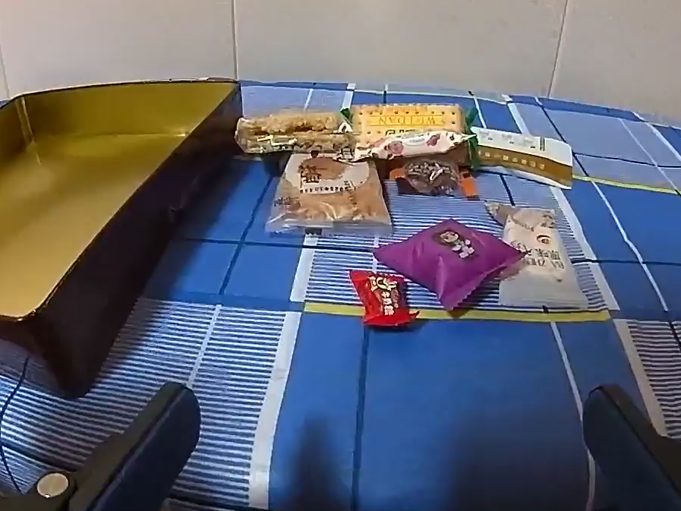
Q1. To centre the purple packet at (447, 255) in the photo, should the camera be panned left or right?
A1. right

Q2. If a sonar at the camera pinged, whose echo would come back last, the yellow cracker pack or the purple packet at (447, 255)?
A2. the yellow cracker pack

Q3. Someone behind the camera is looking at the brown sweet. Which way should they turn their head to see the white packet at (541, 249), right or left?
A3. right

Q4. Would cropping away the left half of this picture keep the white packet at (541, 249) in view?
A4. yes

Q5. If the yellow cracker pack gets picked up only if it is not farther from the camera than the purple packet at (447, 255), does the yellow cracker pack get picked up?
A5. no

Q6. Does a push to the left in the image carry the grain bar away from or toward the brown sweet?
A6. away from

